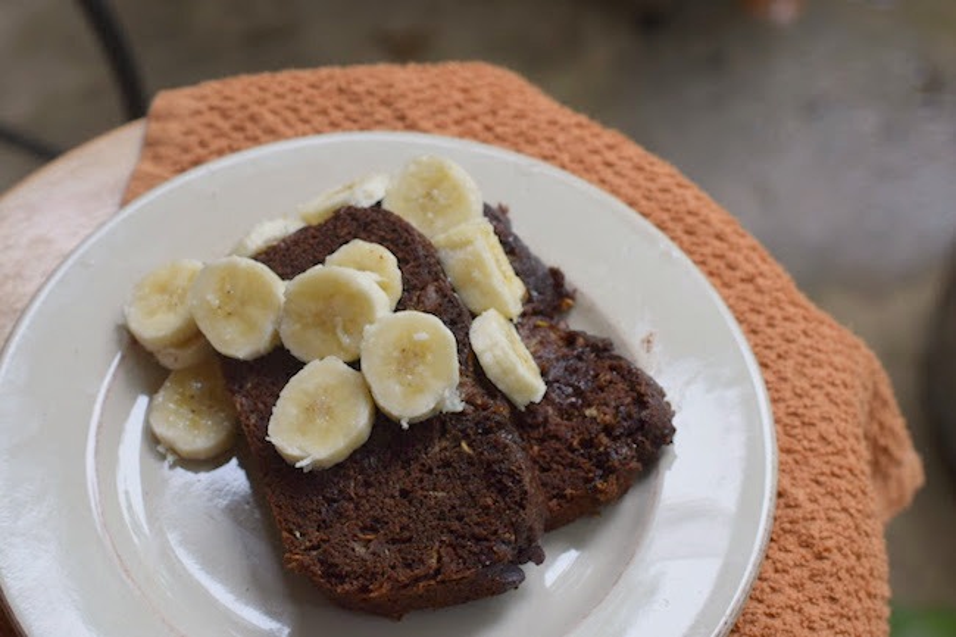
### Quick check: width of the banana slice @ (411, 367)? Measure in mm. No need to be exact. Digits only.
30

